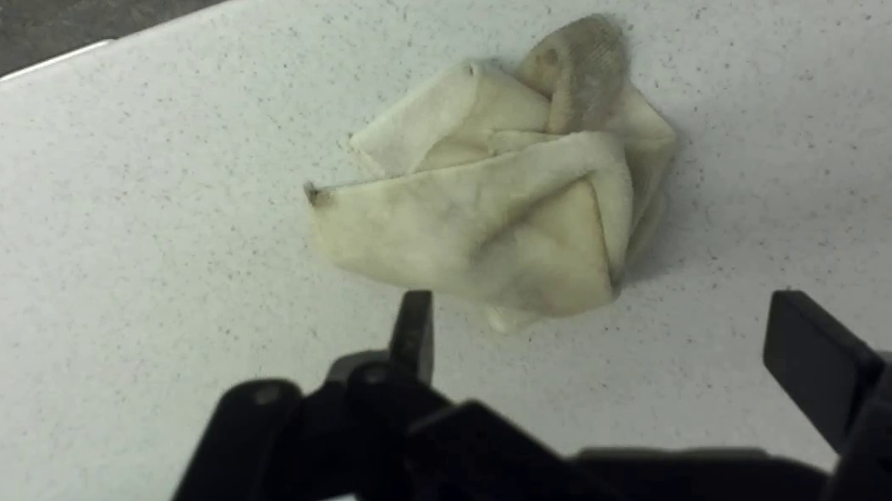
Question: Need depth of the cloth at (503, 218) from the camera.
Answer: about 33.1cm

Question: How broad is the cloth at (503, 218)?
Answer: about 19.3cm

